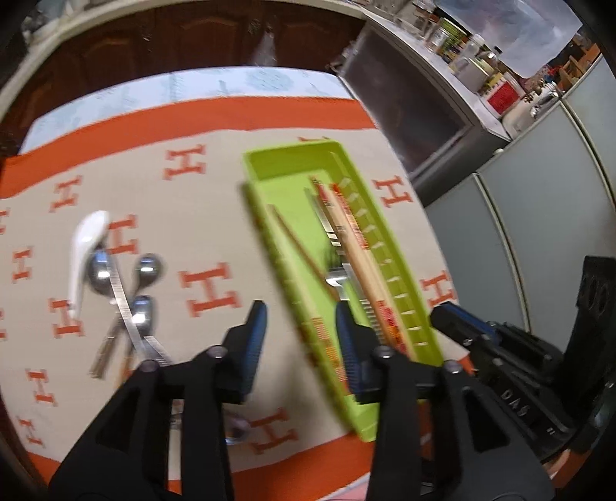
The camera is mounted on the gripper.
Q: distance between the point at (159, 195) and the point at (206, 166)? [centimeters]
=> My estimate is 6.4 centimeters.
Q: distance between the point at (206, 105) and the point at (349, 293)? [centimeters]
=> My estimate is 32.0 centimeters.
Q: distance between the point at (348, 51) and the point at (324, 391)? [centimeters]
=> My estimate is 105.7 centimeters.
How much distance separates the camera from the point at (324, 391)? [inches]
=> 7.9 inches from the camera.
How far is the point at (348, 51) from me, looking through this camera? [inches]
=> The point at (348, 51) sits about 27.9 inches away.
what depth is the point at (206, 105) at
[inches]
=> The camera is 11.2 inches from the point at (206, 105).
